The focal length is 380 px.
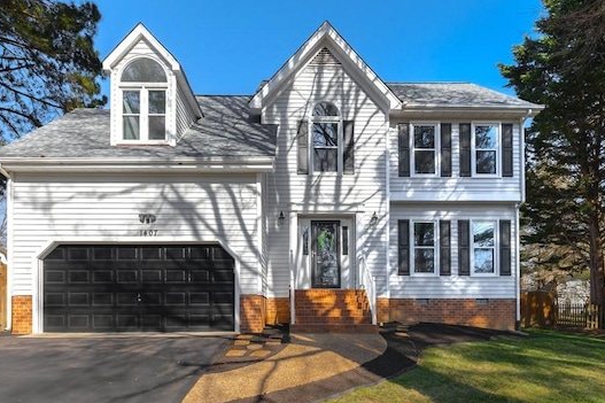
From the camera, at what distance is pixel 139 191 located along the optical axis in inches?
378

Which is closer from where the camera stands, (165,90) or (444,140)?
(165,90)

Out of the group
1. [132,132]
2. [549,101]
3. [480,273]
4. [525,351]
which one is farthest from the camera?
[549,101]

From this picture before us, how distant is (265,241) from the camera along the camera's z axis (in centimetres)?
1079

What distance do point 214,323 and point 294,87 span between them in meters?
7.24

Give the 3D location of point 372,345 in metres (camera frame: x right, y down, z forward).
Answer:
(1.51, 3.14, 8.43)

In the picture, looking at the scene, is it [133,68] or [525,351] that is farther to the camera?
[133,68]

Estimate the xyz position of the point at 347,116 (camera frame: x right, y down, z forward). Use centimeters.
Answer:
(135, -261, 1191)

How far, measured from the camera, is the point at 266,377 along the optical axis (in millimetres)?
6182

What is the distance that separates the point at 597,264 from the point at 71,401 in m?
20.0

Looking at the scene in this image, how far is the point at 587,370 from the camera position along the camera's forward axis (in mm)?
7343

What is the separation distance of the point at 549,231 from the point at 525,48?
26.1 feet

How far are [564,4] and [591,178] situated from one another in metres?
7.08

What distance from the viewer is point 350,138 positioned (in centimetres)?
1183

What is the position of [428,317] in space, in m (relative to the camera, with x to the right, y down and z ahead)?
(3.89, 3.60, 12.09)

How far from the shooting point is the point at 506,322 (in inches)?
483

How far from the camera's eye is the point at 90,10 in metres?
15.5

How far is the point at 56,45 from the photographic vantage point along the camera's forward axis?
14703 mm

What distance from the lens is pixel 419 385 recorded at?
6.02m

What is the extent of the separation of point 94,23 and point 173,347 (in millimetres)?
14396

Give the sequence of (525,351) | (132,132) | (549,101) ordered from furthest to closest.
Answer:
(549,101) > (132,132) > (525,351)

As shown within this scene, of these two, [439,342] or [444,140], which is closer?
[439,342]

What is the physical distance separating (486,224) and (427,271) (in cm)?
239
